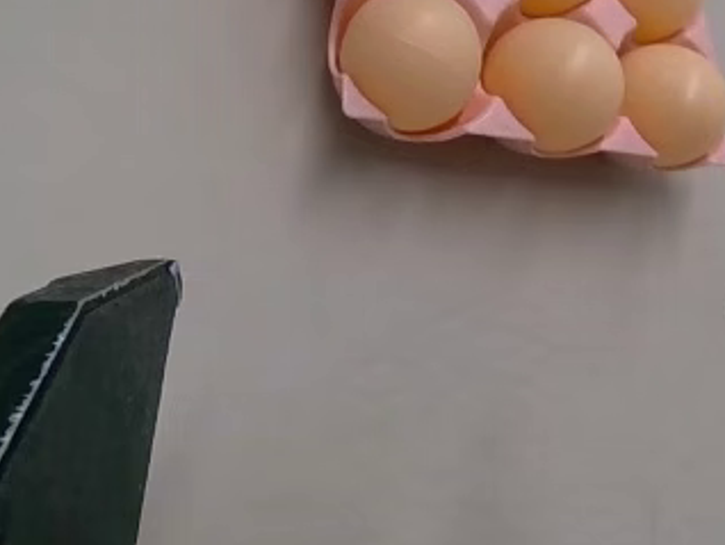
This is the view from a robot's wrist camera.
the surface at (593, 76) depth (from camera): 246 millimetres
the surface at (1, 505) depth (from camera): 60 millimetres
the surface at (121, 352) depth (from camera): 84 millimetres
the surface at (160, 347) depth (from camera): 100 millimetres
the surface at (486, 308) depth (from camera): 243 millimetres
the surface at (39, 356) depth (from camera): 70 millimetres
